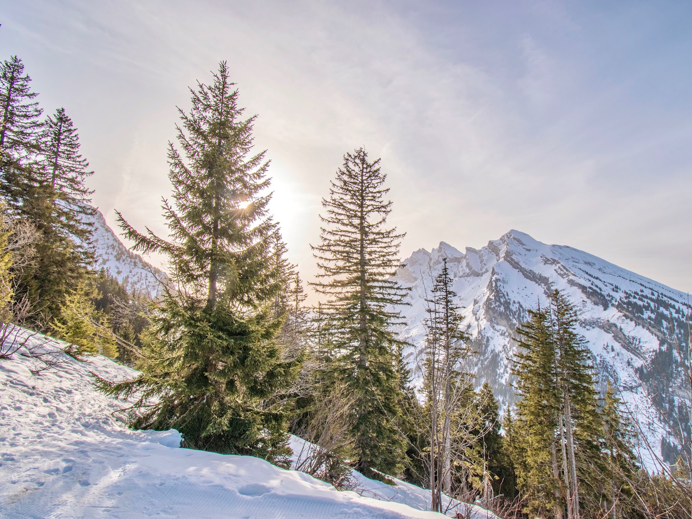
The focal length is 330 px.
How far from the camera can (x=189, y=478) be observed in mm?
4538

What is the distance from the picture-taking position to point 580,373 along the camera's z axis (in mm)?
15479

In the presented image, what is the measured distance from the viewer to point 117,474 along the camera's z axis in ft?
14.6

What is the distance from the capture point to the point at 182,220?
8.49 metres

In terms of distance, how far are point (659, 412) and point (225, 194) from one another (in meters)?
9.28

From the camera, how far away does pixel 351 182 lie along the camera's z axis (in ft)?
50.5

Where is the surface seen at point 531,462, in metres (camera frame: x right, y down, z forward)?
(9.72, 10.65, 16.85)

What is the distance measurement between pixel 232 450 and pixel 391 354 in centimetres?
763

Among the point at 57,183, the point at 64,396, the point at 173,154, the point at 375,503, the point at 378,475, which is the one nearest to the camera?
the point at 375,503

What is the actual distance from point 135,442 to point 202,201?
5316 mm

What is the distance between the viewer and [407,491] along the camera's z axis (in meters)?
12.2

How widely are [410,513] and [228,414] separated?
191 inches

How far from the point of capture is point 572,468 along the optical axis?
14.1 metres

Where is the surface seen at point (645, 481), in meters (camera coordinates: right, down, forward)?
(3.92, 2.90, 4.13)

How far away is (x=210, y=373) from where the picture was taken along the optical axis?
7.69 metres

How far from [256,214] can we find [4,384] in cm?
605

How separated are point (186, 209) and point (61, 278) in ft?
41.6

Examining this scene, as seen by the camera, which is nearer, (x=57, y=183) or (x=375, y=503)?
(x=375, y=503)

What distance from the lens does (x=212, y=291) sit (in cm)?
849

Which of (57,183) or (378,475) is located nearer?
(378,475)

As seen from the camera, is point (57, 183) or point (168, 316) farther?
point (57, 183)

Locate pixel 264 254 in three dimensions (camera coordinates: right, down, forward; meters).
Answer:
(-2.15, -0.12, 8.92)

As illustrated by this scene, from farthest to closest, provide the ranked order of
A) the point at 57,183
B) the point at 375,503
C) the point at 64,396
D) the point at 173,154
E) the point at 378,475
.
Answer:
the point at 57,183 > the point at 378,475 > the point at 173,154 > the point at 64,396 > the point at 375,503
